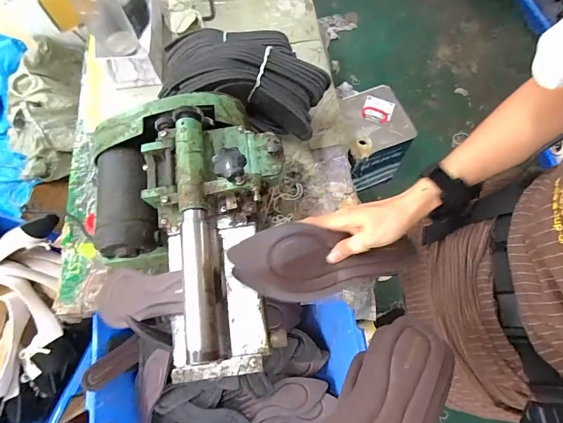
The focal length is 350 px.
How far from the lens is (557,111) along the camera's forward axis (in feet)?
1.159

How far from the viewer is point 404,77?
1.642 metres

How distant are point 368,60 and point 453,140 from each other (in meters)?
0.553

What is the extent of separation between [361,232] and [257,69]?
0.383 m

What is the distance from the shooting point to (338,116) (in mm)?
790

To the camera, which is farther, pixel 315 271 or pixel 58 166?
pixel 58 166

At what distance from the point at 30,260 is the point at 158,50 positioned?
60.5cm

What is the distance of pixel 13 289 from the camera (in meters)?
0.783

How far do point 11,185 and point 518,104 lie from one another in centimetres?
135.2

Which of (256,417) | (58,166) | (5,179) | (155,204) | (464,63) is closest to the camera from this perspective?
(155,204)

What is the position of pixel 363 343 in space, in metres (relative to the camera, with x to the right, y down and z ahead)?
(0.181, 0.292, 0.762)

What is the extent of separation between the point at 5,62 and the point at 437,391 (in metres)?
1.449

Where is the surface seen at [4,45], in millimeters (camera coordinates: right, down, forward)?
(-878, -524, 1122)

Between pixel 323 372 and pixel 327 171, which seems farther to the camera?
pixel 323 372

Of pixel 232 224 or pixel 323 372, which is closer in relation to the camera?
pixel 232 224

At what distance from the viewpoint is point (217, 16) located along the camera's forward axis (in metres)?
0.915

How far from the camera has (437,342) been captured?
334 mm

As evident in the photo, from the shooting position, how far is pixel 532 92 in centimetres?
36.9

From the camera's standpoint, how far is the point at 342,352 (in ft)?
2.704

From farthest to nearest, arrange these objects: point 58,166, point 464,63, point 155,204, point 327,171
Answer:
point 464,63
point 58,166
point 327,171
point 155,204

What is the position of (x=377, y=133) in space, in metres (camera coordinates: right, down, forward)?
(0.319, -0.256, 1.146)

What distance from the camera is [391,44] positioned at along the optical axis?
168.3 centimetres

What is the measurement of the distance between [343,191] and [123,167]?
1.356 feet
